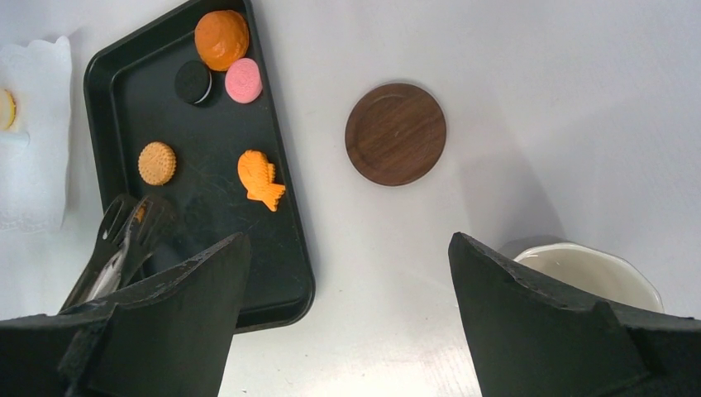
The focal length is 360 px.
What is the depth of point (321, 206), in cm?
33.6
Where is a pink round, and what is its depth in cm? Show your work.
Pixel: (244, 80)
Edge pixels: (239, 59), (246, 103)
Size in the image = sqrt((246 - 239)**2 + (103 - 59)**2) = 45 px
Physical size ~ 4.5 cm
Distance from the camera = focal length * physical size / size in the image = 360 * 4.5 / 45 = 36.0 cm
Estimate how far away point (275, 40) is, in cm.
35.7
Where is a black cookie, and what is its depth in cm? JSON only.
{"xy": [193, 82], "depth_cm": 38.2}
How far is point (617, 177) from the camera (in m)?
0.26
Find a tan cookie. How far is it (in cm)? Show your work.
Pixel: (157, 163)
Edge pixels: (157, 141), (157, 185)
Size in the image = 185 - 141 = 44 px
Physical size ~ 4.8 cm
Distance from the camera = focal length * physical size / size in the image = 360 * 4.8 / 44 = 39.3 cm
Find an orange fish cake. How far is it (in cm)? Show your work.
Pixel: (259, 179)
Edge pixels: (245, 151), (276, 211)
Size in the image = sqrt((276 - 245)**2 + (211 - 151)**2) = 68 px
Physical size ~ 6.5 cm
Distance from the camera = focal length * physical size / size in the image = 360 * 6.5 / 68 = 34.4 cm
